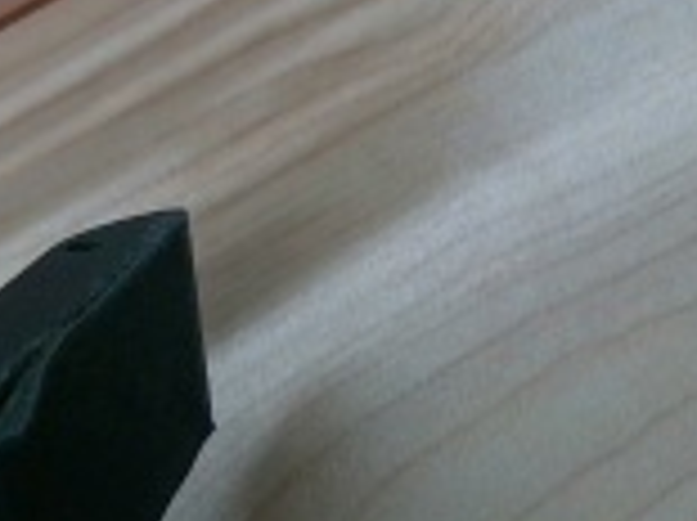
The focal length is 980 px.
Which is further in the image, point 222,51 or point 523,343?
point 222,51

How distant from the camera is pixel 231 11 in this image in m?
0.135

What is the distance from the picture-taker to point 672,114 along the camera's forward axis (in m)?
0.115

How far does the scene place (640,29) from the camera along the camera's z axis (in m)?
0.120

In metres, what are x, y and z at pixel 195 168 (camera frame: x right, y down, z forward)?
(-0.018, -0.011, 0.126)

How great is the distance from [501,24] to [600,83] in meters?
0.016

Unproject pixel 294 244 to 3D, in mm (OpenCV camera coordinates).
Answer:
(-6, -2, 119)

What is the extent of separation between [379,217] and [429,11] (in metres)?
0.030

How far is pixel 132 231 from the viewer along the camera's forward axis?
94 mm

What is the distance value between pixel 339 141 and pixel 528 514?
51mm

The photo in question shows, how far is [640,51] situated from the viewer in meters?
0.119

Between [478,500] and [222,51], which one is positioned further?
[222,51]

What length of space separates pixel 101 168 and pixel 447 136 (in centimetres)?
4.4

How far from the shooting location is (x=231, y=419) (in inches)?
4.44

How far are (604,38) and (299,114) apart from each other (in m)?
0.040

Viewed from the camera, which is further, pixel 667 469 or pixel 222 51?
pixel 222 51

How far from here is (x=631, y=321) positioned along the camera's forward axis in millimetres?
106

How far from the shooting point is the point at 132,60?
0.443 feet

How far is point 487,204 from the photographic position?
0.380 ft

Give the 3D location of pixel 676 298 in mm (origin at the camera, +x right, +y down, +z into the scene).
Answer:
(37, 4, 106)
